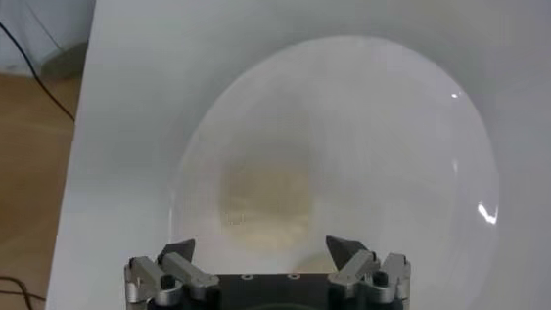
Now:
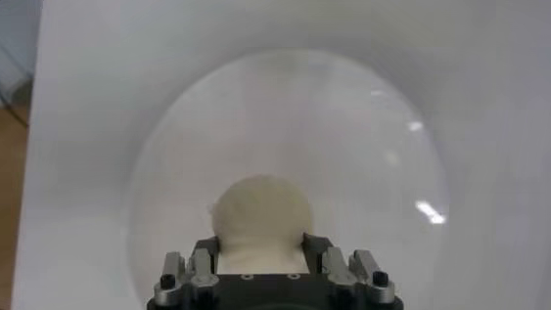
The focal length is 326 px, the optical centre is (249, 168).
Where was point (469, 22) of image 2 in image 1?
out of view
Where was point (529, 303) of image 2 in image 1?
out of view
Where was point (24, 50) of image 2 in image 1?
[58, 21]
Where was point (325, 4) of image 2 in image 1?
out of view
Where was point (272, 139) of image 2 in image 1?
[328, 129]
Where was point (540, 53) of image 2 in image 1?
out of view
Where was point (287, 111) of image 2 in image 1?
[346, 101]
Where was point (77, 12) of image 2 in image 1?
out of view
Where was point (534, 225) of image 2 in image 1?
out of view
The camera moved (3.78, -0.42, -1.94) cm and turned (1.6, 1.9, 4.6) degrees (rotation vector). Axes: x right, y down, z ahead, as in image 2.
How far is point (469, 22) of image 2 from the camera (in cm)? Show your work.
In image 1: out of view, so can't triangulate
Depth ≈ 37.5 cm
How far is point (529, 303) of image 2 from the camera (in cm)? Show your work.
In image 1: out of view, so can't triangulate
Depth ≈ 41.1 cm
